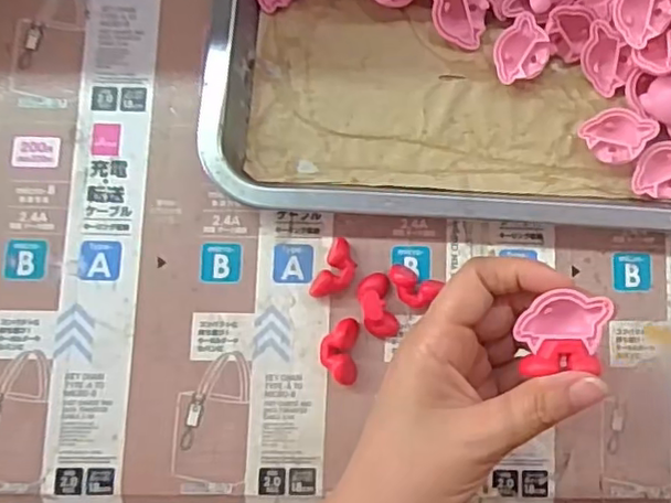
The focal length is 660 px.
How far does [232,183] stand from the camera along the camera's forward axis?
1.096 ft

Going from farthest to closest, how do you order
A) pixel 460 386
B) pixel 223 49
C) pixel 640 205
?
pixel 223 49 > pixel 640 205 > pixel 460 386

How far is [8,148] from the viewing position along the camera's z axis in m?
0.373

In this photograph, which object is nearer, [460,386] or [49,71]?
[460,386]

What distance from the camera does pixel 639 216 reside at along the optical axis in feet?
1.011

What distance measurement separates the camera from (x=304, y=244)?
349 millimetres

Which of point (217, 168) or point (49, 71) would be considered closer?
point (217, 168)

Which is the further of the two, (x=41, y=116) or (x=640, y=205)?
(x=41, y=116)

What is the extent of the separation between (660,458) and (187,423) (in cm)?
23.6

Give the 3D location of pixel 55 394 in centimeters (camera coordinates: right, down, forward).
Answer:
(-13.1, 6.9, 35.6)

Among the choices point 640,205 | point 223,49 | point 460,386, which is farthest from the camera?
point 223,49

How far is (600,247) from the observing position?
1.073 ft

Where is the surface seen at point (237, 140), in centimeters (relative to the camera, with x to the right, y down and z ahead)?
(-4.6, -5.7, 34.9)

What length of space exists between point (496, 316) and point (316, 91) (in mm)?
160

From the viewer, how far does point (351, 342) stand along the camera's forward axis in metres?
0.331

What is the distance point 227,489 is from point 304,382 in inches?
2.43

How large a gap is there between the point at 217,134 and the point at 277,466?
165mm

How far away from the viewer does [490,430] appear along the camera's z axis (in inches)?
9.35

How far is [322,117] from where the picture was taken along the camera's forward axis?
35.0 cm

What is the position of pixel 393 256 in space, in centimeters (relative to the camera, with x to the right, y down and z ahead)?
(3.2, 0.2, 34.0)

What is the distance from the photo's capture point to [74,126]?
14.50 inches

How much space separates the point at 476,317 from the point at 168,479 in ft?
0.591

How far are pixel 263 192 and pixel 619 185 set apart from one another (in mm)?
182
